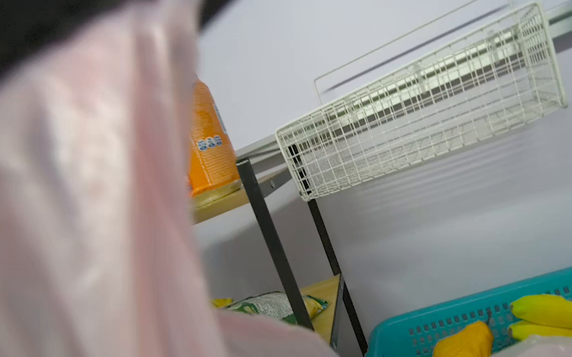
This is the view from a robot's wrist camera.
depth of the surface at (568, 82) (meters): 0.365
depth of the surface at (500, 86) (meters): 0.391
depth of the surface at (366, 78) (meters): 0.473
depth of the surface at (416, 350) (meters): 0.429
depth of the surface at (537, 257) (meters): 0.416
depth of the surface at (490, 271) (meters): 0.450
